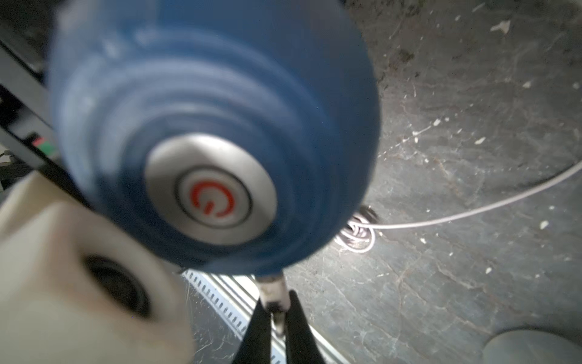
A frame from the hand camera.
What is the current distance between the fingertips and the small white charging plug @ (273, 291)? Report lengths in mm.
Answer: Something like 20 millimeters.
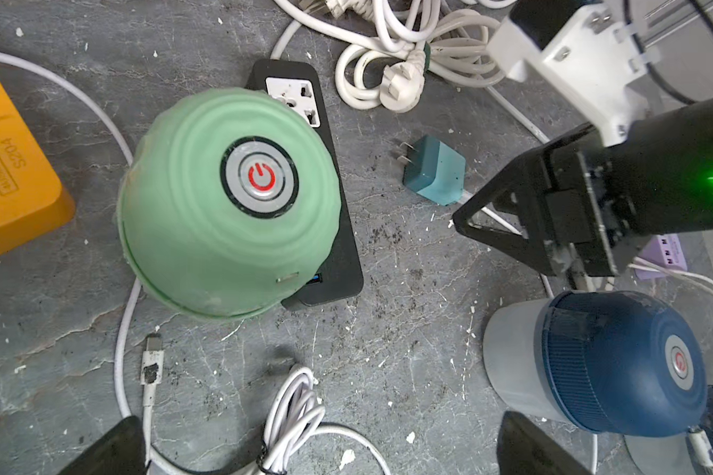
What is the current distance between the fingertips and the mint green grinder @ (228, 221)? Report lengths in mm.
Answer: Something like 69 millimeters.
